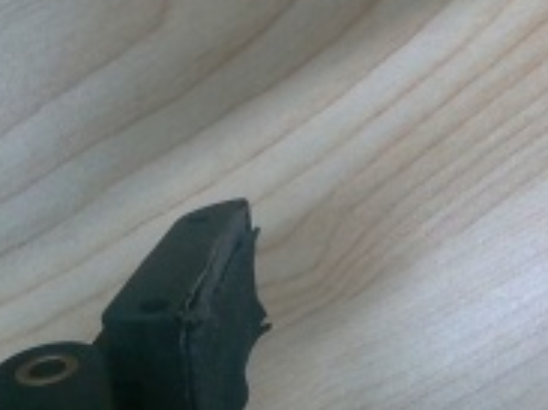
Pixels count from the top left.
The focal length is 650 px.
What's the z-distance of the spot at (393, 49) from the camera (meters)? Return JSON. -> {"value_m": 0.151}
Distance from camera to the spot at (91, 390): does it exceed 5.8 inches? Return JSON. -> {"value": false}
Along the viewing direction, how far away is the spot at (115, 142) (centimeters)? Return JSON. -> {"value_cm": 14.8}
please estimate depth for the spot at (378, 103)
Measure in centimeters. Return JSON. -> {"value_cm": 15.0}
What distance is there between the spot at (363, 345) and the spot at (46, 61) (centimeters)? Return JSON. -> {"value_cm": 9.2}
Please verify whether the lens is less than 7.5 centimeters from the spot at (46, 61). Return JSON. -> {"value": false}
